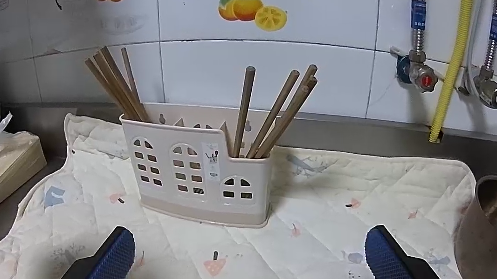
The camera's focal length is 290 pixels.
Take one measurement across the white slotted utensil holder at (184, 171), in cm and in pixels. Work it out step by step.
Real span ≈ 15.5 cm
Edges: (190, 219), (198, 106)
Span in pixels = √((198 - 190)² + (219 - 106)²) = 113 px
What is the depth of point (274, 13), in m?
0.376
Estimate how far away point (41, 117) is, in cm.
50.8
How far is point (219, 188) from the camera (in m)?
0.353
